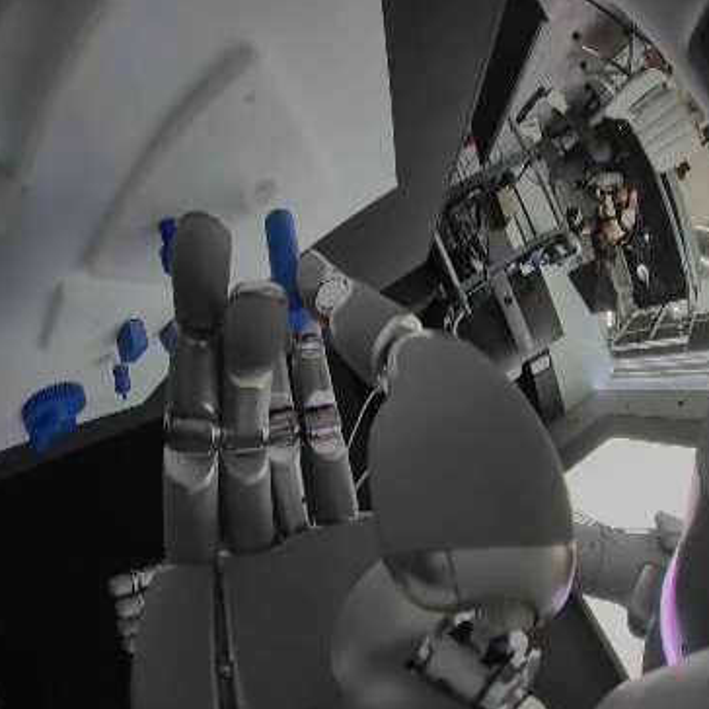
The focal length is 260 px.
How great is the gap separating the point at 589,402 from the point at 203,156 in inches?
166.45

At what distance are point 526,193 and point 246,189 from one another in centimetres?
353.7

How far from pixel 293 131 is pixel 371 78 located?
1.79 inches

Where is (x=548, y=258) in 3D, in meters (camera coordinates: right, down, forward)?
(1.111, -0.457, 1.230)

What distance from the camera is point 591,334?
262.1 centimetres

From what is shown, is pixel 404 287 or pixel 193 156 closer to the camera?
pixel 193 156

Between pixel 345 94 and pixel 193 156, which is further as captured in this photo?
pixel 345 94

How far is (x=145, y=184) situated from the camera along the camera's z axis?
0.081 m

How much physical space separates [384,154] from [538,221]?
136.65 inches

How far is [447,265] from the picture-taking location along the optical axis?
113.2cm

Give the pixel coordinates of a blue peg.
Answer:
[279,258]

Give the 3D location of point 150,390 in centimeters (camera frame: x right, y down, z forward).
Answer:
(-28.8, 3.8, 30.3)

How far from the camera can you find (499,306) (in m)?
1.166

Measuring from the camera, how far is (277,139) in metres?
0.111

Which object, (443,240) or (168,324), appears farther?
(443,240)

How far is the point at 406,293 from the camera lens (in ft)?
4.673

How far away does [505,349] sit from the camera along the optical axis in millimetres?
1159

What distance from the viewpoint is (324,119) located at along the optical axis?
11.7 centimetres
